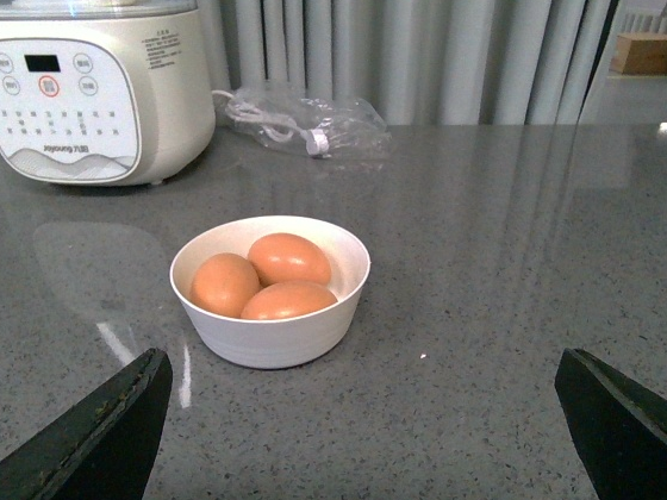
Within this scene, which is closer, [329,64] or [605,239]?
[605,239]

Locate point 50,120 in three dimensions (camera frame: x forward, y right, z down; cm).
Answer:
(42.4, -26.0, -11.9)

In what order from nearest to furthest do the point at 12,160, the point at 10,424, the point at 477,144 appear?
the point at 10,424, the point at 12,160, the point at 477,144

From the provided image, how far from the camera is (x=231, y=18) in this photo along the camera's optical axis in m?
0.649

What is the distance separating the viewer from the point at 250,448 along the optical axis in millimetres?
225

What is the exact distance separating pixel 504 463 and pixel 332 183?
1.145 ft

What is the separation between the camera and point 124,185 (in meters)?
0.506

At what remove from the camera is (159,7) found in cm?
42.8

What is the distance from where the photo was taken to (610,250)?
390 mm

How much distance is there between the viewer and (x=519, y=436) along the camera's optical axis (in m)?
0.233

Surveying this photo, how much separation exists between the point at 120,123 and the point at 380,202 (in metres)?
0.255

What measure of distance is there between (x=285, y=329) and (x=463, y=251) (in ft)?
0.664

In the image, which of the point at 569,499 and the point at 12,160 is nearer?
the point at 569,499

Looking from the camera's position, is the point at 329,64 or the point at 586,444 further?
the point at 329,64

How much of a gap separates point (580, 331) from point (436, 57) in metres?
0.516

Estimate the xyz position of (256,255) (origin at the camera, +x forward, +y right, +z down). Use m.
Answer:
(0.304, -0.050, 0.003)

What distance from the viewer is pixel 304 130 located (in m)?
0.598

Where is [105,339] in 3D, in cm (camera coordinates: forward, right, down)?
(29.0, -14.3, 5.6)

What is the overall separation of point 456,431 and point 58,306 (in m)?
0.270

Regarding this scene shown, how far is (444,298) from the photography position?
332 millimetres

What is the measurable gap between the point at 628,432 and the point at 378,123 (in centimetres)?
55.7

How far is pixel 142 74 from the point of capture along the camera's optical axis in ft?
1.379

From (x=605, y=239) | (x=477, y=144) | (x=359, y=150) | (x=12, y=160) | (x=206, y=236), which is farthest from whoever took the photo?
(x=477, y=144)
